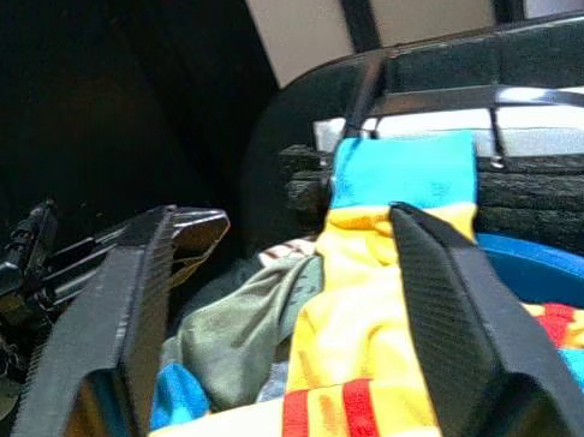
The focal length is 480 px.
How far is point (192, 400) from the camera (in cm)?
24.1
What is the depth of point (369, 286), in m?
0.23
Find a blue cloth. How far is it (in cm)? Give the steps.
Position in the image: (424, 173)
Edges: (336, 176), (475, 167)
Size in the image = √((475 - 336)² + (176 - 167)²) = 139 px
Actual size ≈ 8.4 cm
Depth = focal length × actual size / size in the image = 480 × 8.4 / 139 = 29.0 cm
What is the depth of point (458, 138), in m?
0.31
